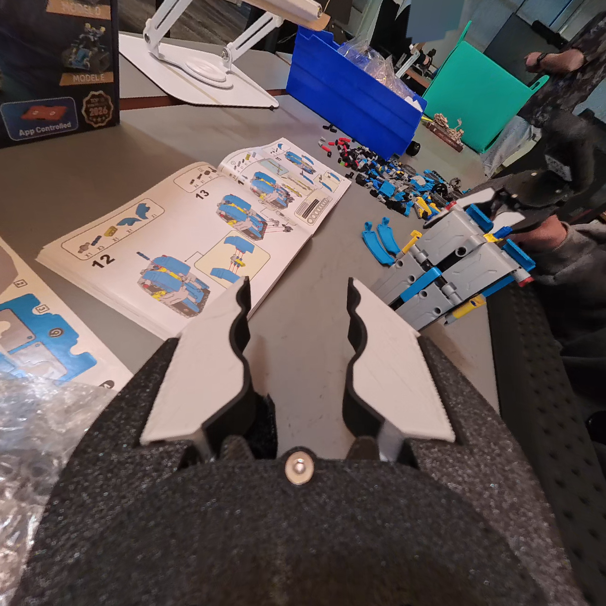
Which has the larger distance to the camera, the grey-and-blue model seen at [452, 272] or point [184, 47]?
Point [184, 47]
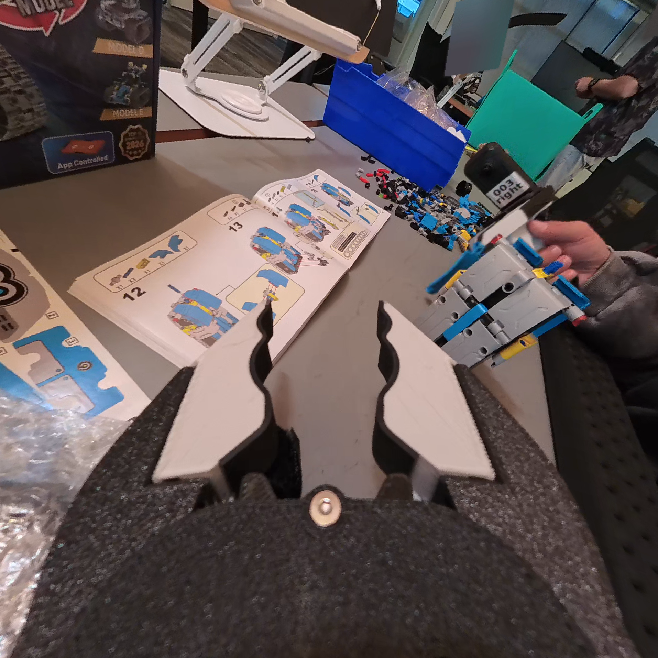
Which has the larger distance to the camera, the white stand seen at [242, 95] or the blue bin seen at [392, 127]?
The blue bin
